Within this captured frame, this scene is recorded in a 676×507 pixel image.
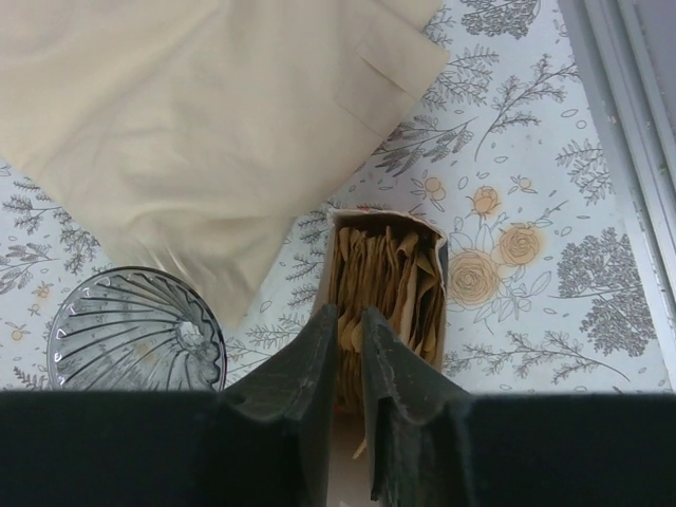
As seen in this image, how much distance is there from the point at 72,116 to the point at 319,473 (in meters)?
0.336

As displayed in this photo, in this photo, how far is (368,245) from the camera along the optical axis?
8.51 inches

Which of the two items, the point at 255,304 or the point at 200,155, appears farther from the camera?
the point at 255,304

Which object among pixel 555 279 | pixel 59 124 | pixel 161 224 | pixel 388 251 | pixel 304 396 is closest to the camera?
pixel 304 396

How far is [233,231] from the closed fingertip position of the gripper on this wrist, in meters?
0.172

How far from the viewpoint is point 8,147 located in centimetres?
34.6

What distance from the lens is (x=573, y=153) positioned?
311 millimetres

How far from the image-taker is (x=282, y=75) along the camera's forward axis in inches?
11.60

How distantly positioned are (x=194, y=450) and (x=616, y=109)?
1.258 feet

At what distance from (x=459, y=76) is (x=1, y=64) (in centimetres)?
31.4

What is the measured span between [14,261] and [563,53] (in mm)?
441

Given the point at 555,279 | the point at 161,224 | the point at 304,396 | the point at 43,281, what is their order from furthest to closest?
the point at 43,281 → the point at 555,279 → the point at 161,224 → the point at 304,396

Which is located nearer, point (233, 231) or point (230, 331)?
point (233, 231)

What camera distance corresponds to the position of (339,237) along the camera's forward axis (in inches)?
8.63

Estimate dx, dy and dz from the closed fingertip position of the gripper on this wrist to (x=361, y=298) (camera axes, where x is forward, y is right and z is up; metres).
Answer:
(0.067, 0.008, -0.001)

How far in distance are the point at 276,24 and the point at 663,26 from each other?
0.271 metres

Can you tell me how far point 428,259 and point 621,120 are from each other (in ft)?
0.727

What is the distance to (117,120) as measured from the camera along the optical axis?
29.4 cm

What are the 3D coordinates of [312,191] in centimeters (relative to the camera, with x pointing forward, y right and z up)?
(30.1, -1.7, 4.0)

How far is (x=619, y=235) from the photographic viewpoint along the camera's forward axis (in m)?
0.308

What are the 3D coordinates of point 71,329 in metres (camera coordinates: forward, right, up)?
(0.278, -0.161, -0.046)

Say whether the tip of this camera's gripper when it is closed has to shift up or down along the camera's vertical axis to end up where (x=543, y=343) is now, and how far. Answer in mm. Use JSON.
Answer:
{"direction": "down", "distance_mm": 44}

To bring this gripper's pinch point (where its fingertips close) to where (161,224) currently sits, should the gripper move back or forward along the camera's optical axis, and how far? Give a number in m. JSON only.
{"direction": "forward", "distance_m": 0.139}

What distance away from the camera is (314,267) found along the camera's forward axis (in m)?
0.336

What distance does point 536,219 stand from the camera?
0.315 metres

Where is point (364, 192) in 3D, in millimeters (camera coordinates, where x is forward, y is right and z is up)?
(330, 20, 44)
